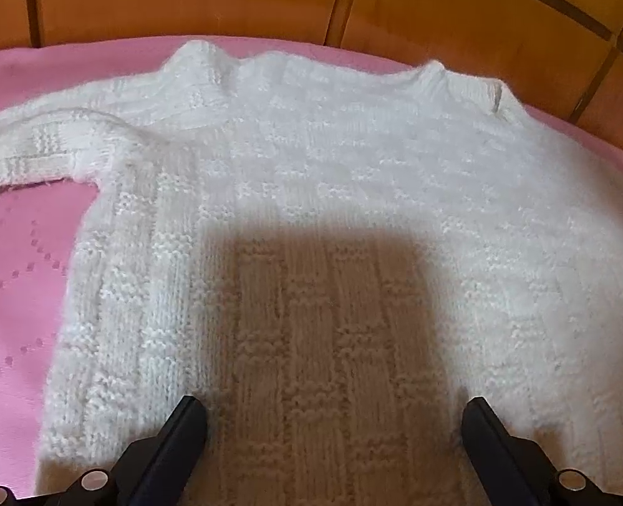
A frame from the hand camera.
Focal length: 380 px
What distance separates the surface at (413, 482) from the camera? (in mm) 103 millimeters
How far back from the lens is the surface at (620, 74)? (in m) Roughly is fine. 0.39 meters
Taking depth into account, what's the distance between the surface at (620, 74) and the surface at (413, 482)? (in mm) 617 millimeters
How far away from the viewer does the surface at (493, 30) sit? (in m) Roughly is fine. 0.38 meters
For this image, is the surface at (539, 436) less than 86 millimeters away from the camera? no
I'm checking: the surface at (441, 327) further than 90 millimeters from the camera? yes
